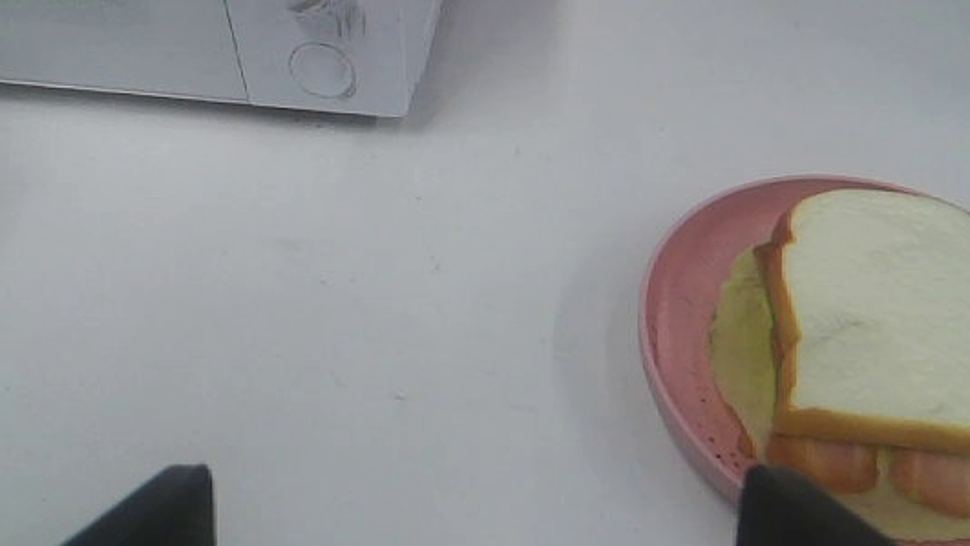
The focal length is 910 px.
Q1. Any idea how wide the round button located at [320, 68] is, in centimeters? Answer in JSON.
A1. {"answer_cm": 3.5}

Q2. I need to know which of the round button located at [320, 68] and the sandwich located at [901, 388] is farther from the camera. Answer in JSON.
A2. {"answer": "round button"}

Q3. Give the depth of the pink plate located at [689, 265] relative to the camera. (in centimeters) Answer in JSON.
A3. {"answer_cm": 45.2}

